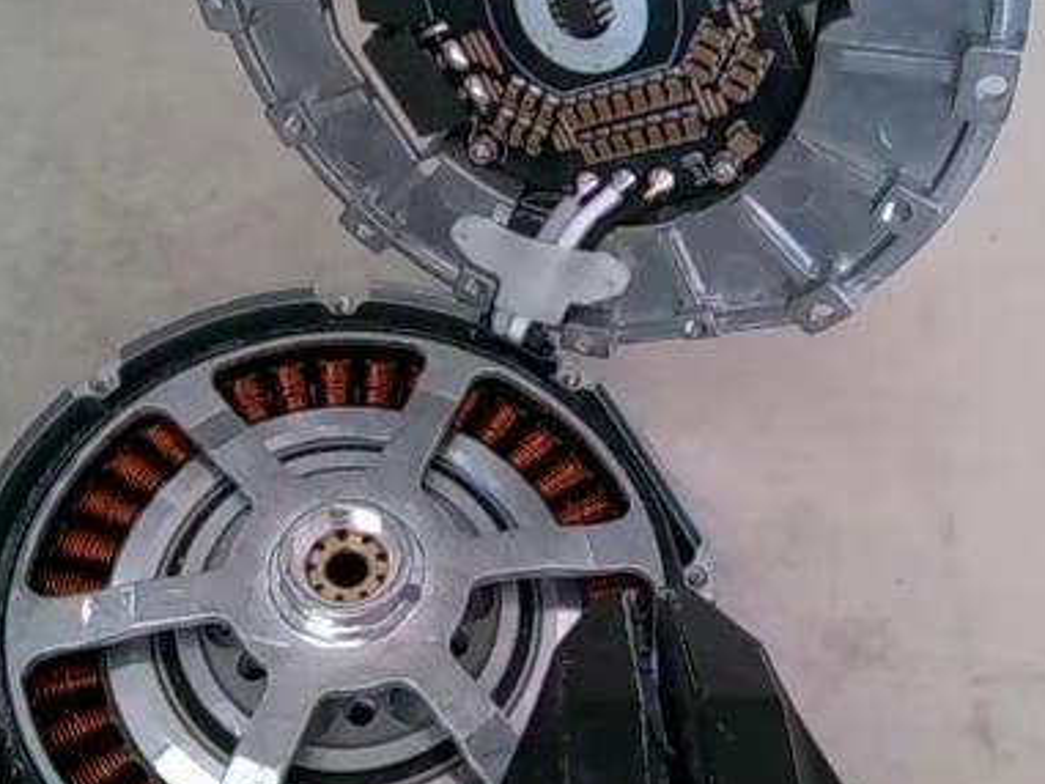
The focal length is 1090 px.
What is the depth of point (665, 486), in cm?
13.0
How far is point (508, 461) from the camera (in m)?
0.13
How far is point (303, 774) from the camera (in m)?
0.12
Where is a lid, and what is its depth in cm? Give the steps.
Pixel: (654, 72)
Edge pixels: (253, 82), (1016, 82)
Apparent span = 1016 − 253 = 763 px
Actual span ≈ 7.9 cm
Depth = focal length × actual span ÷ apparent span = 1090 × 7.9 ÷ 763 = 11.3 cm
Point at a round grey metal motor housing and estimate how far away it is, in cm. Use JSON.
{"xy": [873, 119], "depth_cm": 10.0}
